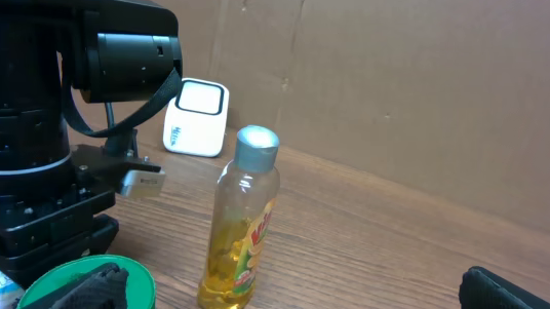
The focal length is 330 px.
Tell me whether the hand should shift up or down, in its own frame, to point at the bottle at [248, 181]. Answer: down
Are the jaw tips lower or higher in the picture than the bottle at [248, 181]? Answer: lower
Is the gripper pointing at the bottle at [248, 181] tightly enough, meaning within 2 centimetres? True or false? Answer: false
